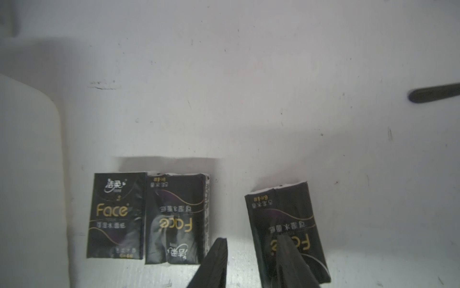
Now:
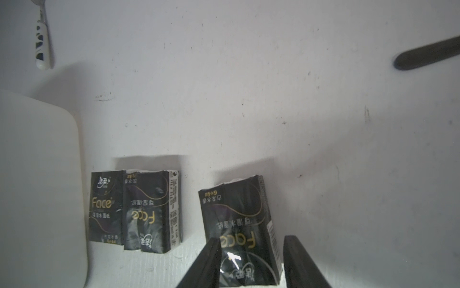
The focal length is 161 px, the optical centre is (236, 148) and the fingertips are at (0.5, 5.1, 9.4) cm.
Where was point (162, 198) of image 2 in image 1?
[200, 204]
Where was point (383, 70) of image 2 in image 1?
[400, 101]
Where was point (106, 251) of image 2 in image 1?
[99, 269]
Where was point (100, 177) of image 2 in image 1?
[108, 179]
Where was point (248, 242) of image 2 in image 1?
[302, 244]
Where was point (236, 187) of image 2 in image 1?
[288, 192]
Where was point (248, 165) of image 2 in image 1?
[287, 171]
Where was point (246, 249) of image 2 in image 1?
[300, 251]
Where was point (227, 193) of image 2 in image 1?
[279, 198]
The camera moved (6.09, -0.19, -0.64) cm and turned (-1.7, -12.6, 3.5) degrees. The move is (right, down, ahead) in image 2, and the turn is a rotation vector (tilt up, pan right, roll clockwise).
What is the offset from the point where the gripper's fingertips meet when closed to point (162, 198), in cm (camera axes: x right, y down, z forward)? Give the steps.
In image 1: (200, 204)
Lens distortion: small
With the camera's turn undone = (200, 204) rotated by (1.7, 12.6, -3.5) degrees = (239, 198)
Disparity in x = 239 − 162 = 77 px
Pixels from centre = 239 − 236 = 3 px
Depth = (focal length × move right − pixels from centre × move ahead) / disparity = (161 × 6.09 − 3 × (-0.64)) / 77 = (980.49 − (-1.92)) / 77 = 982.41 / 77 = 12.8 cm
Right of the camera ≈ -5.9 cm
Down from the camera ≈ 3.7 cm
From the fingertips = (right, down, depth) − fingertips = (-5.9, 3.7, 12.8) − (0.5, 5.1, 9.4) = (-6.4, -1.4, 3.4) cm
Between the fingers? no
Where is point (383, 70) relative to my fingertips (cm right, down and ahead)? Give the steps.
In image 1: (400, 101)
Lens distortion: small
With the camera's turn undone = (400, 101) rotated by (1.7, 12.6, -3.5) degrees = (493, 65)
Disparity in x = 493 − 383 = 110 px
Pixels from centre = 493 − 236 = 257 px
Depth = (focal length × move right − pixels from centre × move ahead) / disparity = (161 × 6.09 − 257 × (-0.64)) / 110 = (980.49 − (-164.48)) / 110 = 1144.97 / 110 = 10.4 cm
Right of the camera ≈ 9.4 cm
Down from the camera ≈ -4.7 cm
From the fingertips = (right, down, depth) − fingertips = (9.4, -4.7, 10.4) − (0.5, 5.1, 9.4) = (8.9, -9.8, 1.0) cm
Between the fingers? no
